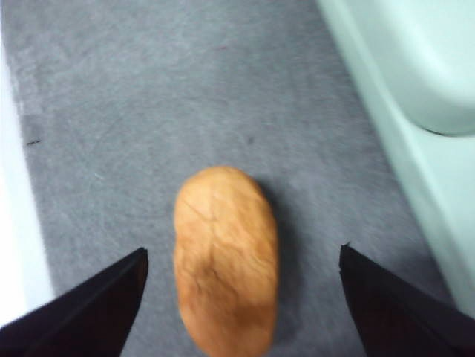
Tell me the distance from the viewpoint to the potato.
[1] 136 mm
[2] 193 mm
[1] 136 mm
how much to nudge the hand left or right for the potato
8 mm to the left.
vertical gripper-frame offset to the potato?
10 mm down.
